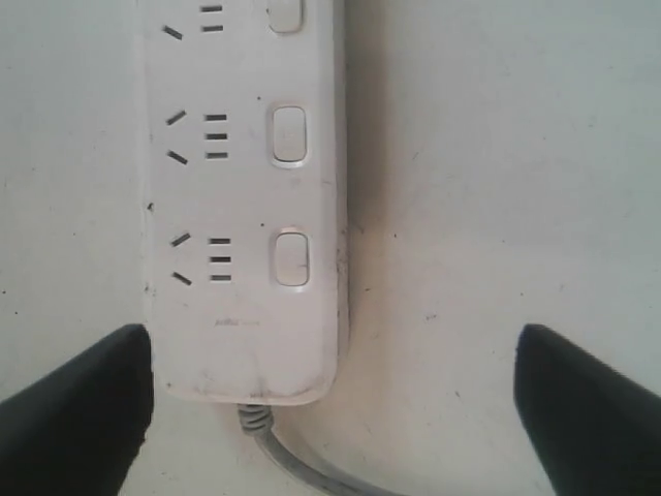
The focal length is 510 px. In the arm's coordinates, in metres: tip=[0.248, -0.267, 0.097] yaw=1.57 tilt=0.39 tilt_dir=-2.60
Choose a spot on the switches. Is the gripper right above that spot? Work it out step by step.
Switches: pixel (290, 258)
Spot straight below the gripper: (373, 304)
Gap right in the picture ≈ -0.023 m
Gap up in the picture ≈ 0.020 m
Picture right, in the arm's axes = (cos(yaw), sin(yaw)) = (cos(1.57), sin(1.57)) = (0.001, 1.000)
Picture up, in the arm's axes = (-sin(yaw), cos(yaw)) = (-1.000, 0.001)
Move = gap right * picture right + gap up * picture up = -0.023 * (0.001, 1.000) + 0.020 * (-1.000, 0.001) = (-0.020, -0.023) m
Target = tip + move = (0.248, -0.267) + (-0.020, -0.023) = (0.228, -0.290) m
Length of the move = sqrt((-0.020)^2 + (-0.023)^2) = 0.030 m
Lined up (within 0.02 m)? 0.030 >= 0.02, so no
